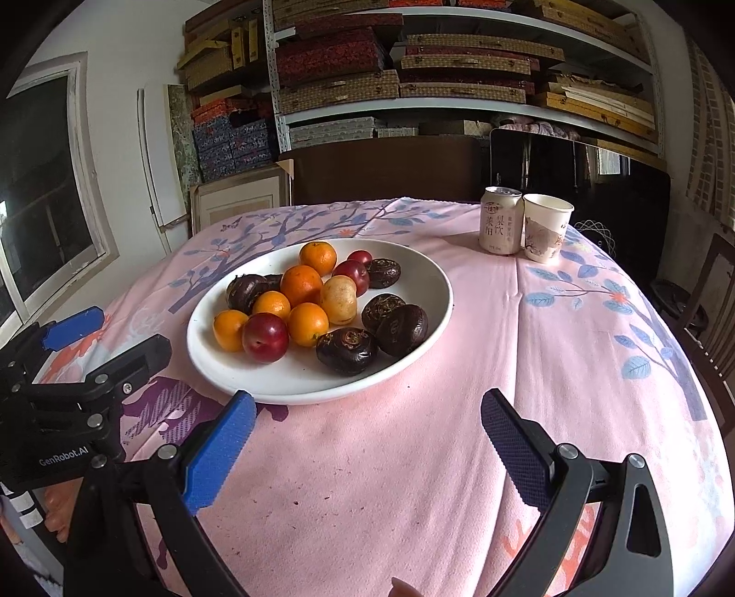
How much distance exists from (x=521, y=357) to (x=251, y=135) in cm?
152.6

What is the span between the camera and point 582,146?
727mm

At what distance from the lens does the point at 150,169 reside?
97.6 centimetres

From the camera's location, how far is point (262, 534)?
119 millimetres

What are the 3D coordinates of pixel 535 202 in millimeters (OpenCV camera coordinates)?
(232, -154, 324)

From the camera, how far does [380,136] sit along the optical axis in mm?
1057

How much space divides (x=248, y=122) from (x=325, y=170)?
0.651 m

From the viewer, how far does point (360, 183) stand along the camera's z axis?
3.701 feet

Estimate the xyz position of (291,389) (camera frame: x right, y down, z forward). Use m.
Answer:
(-0.057, 0.056, 0.199)

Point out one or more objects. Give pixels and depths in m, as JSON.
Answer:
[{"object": "white paper cup", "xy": [547, 228], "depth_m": 0.299}, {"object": "pink printed tablecloth", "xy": [414, 459], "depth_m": 0.157}, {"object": "pale drink can", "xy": [500, 221], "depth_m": 0.337}]

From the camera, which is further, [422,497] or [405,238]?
[405,238]

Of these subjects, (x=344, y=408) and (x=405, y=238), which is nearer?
(x=344, y=408)

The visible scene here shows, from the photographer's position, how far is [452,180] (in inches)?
40.46

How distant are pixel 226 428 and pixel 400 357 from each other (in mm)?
138

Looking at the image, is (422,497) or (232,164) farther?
(232,164)

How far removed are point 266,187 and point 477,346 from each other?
4.114ft

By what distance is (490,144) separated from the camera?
86.3 centimetres

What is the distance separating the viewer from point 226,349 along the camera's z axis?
224 millimetres
